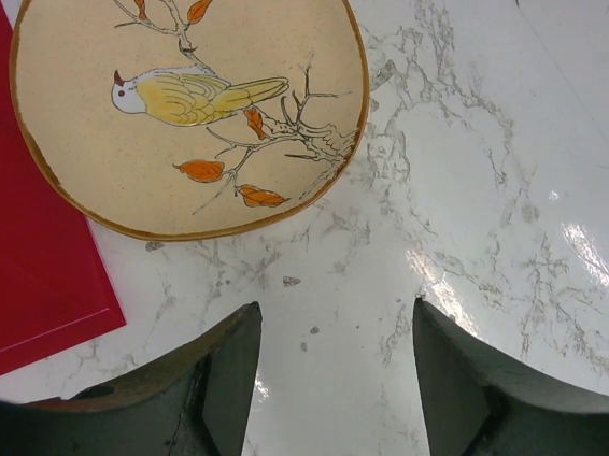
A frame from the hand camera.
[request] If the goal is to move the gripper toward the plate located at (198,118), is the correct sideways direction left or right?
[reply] left
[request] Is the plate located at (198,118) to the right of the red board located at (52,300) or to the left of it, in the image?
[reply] right
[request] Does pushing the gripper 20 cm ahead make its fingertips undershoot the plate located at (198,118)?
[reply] no
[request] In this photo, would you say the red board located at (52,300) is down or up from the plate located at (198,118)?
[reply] down
